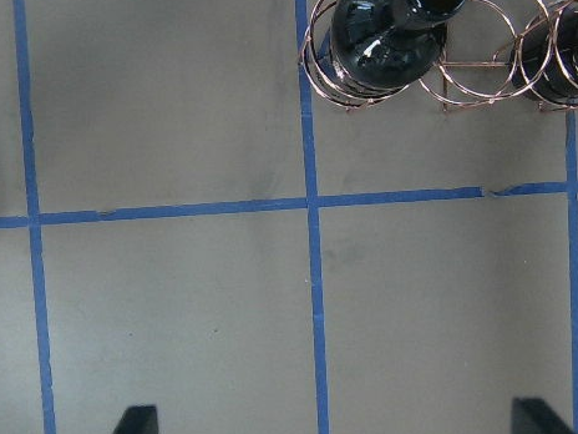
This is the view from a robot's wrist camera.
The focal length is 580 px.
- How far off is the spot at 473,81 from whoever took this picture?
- 50.8 cm.
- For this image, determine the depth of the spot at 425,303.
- 52.5 cm.
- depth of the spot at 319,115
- 50.6 cm.
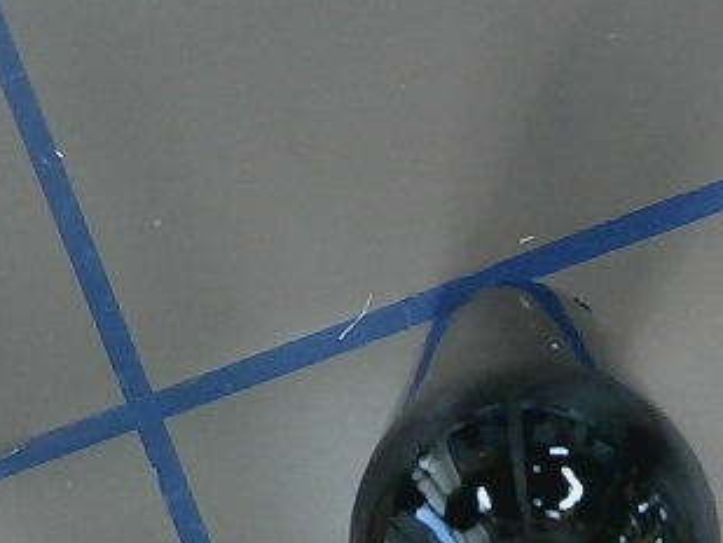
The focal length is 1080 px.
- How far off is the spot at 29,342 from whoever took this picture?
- 39.1 cm.
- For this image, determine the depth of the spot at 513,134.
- 36.1 cm.
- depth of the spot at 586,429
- 19.5 cm.
